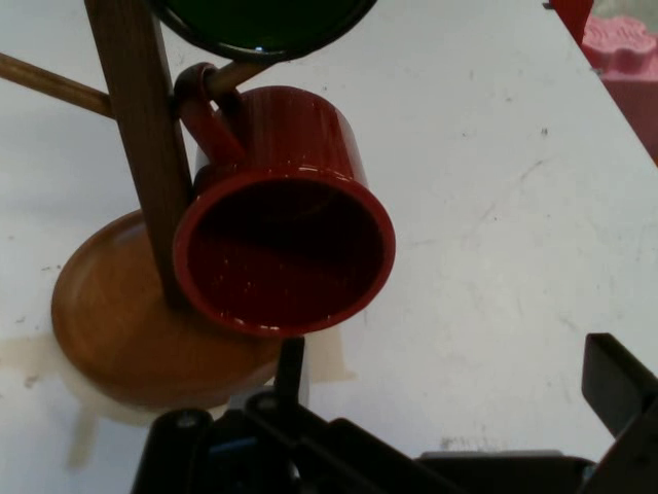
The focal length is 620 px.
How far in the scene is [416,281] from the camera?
38.7 centimetres

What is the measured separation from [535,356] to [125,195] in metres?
0.29

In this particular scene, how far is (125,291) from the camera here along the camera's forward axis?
14.22 inches

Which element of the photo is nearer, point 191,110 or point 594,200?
point 191,110

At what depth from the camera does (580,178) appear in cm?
45.5

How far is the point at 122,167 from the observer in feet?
1.53

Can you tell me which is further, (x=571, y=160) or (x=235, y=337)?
(x=571, y=160)

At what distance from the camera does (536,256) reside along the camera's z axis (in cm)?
40.2

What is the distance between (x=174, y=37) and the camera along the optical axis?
1.988ft

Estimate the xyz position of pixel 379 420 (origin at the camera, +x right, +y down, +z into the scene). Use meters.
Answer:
(0.026, 0.090, 0.321)

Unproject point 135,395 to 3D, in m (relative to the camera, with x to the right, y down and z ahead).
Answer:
(-0.099, 0.076, 0.319)

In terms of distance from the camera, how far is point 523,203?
437 mm

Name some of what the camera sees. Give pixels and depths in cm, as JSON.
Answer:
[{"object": "upright post", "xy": [139, 133], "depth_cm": 26.6}]

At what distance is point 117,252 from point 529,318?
0.816 ft

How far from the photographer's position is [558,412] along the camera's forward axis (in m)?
0.32

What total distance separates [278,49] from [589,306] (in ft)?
0.84

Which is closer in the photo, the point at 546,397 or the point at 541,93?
the point at 546,397

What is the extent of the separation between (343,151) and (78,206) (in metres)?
0.24
